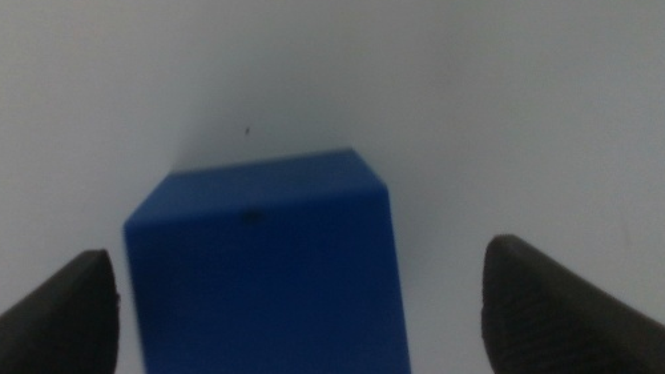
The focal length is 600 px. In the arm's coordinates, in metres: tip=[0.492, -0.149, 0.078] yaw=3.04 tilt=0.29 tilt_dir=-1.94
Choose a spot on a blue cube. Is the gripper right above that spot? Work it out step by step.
Blue cube: pixel (265, 261)
Where the gripper would land: (300, 274)
Error right in the image ~ -0.008 m
Error up in the image ~ 0.003 m
Image right, in the arm's axes = (cos(yaw), sin(yaw)) = (cos(3.04), sin(3.04)) = (-0.995, 0.101)
Image up, in the arm's axes = (-sin(yaw), cos(yaw)) = (-0.101, -0.995)
Move = error right * image right + error up * image up = -0.008 * (-0.995, 0.101) + 0.003 * (-0.101, -0.995) = (0.008, -0.004) m
Goal = tip + move = (0.492, -0.149) + (0.008, -0.004) = (0.500, -0.153) m
Distance to move = sqrt(0.008**2 + (-0.004)**2) = 0.009 m
Lined up (within 0.02 m)? 0.009 < 0.02, so yes
